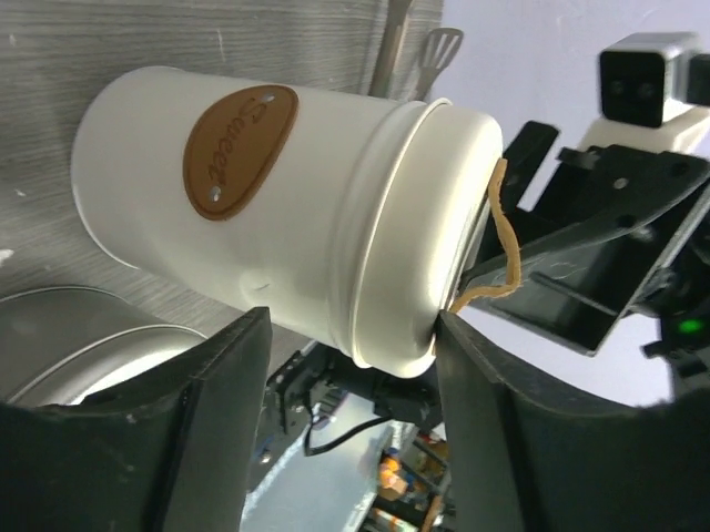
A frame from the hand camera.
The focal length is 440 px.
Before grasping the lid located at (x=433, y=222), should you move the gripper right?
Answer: yes
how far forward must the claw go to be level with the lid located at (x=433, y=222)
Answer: roughly 0.2 inches
